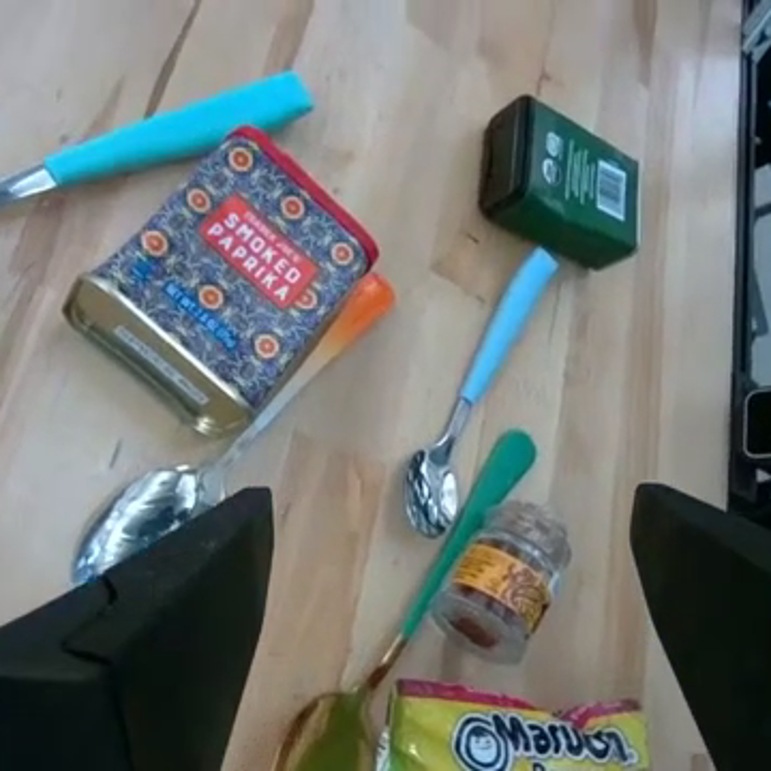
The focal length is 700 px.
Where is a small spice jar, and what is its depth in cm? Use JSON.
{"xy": [495, 579], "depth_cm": 25.9}
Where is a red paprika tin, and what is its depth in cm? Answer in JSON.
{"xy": [228, 255], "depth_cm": 21.8}
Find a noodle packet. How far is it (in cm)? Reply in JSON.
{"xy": [506, 737], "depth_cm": 24.5}
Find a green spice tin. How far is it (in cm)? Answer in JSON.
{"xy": [562, 183], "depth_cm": 33.5}
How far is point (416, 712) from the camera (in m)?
0.237
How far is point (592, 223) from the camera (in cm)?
34.0
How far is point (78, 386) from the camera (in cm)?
22.6
